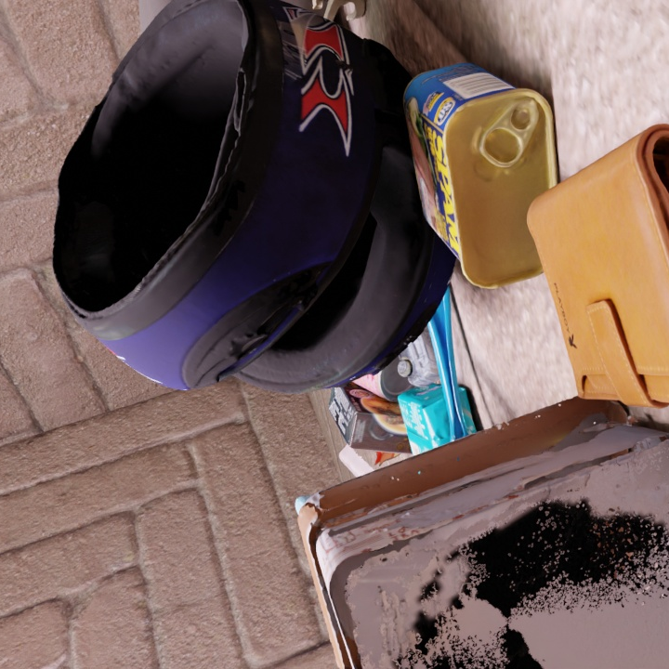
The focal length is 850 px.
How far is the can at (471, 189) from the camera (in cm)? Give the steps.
Opposite edges: (470, 63), (508, 284)
Actual span ≈ 12.2 cm
Span in the image = √((508 - 470)² + (284 - 63)²) = 224 px
Depth = focal length · actual span / span in the image = 850 · 12.2 / 224 = 46.3 cm
